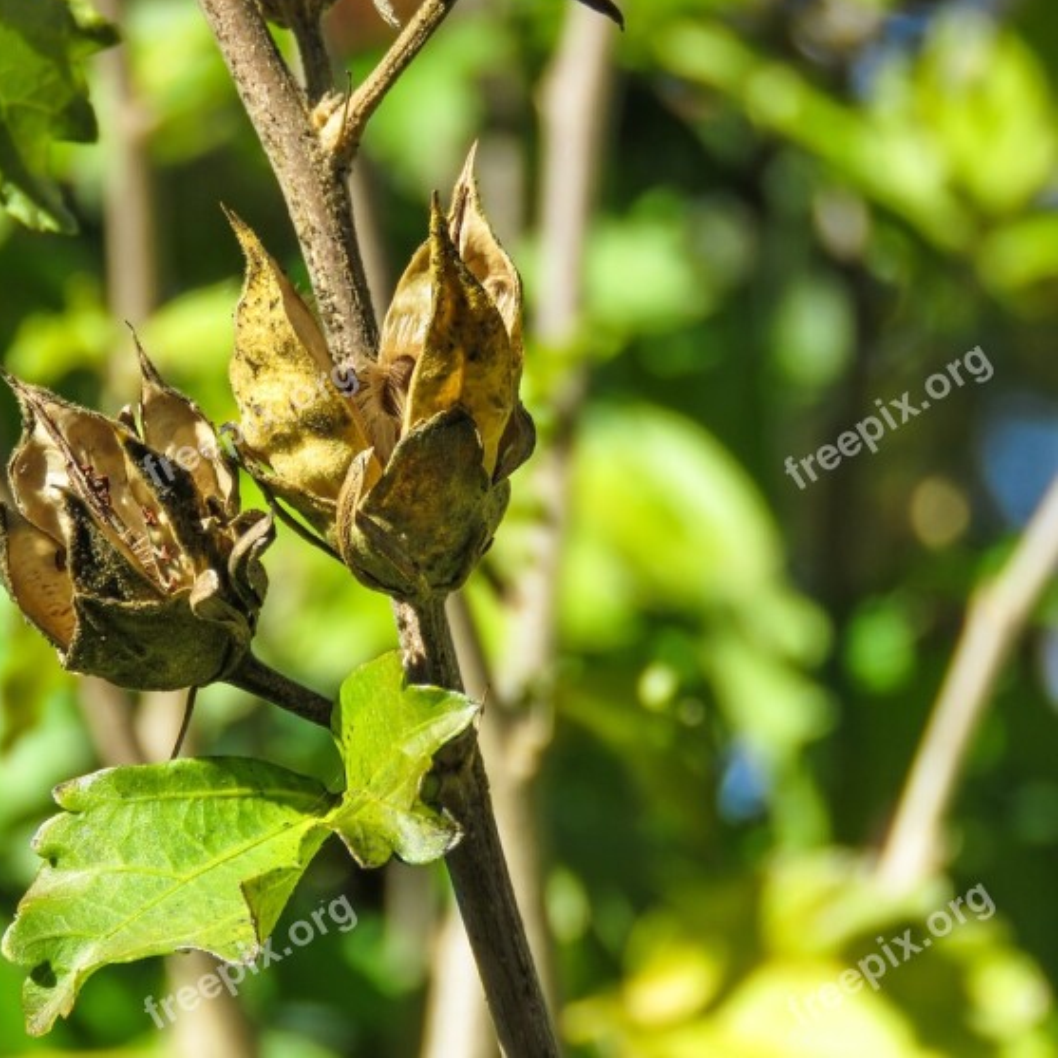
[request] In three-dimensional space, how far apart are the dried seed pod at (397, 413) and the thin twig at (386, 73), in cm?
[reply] 2.3cm.
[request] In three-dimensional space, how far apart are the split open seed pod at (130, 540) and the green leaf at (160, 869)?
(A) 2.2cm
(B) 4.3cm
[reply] (A) 2.2cm
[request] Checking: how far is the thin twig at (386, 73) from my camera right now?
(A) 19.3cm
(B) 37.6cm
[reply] (A) 19.3cm
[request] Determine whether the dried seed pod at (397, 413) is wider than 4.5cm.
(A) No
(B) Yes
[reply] (A) No
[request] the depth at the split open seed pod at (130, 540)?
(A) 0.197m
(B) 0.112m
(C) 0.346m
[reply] (A) 0.197m
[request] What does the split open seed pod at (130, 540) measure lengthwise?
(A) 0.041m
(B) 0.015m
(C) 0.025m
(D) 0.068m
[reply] (C) 0.025m
